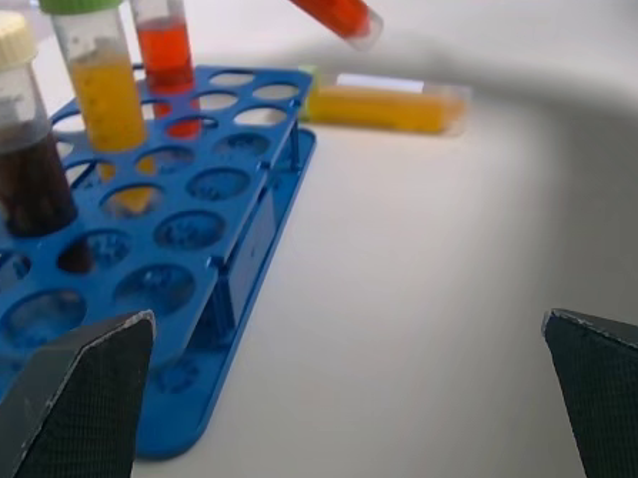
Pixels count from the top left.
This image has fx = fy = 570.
Q: Point column 297, row 348 to point column 595, row 460, how far? Use cm. A rough figure will do. Leave out the unit.
A: 14
Q: Nearer to camera: point column 210, row 358, or point column 595, row 460?
A: point column 595, row 460
Q: I'd like the distance from the camera to point column 436, row 393. Use cm. A rough figure will do. Leave out the unit.
A: 20
Q: quick q: point column 377, row 371 farther from cam than point column 474, row 216? Return a boolean.
A: false
